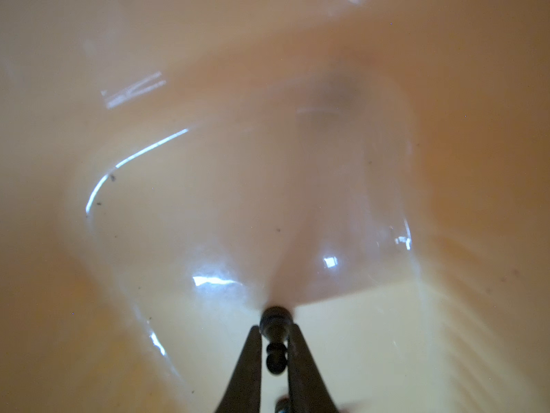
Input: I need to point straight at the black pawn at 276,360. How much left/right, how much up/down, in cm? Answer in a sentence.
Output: It needs 0.3 centimetres right and 0.5 centimetres down.
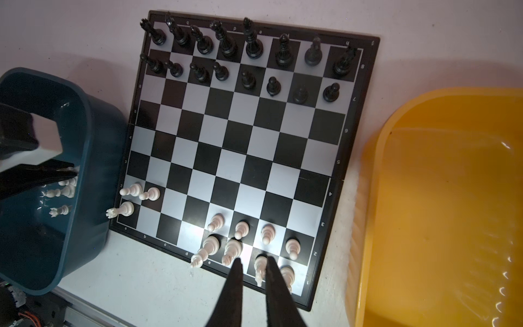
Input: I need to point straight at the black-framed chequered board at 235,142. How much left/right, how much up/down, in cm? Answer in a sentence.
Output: It needs 1.7 centimetres left and 1.0 centimetres up.
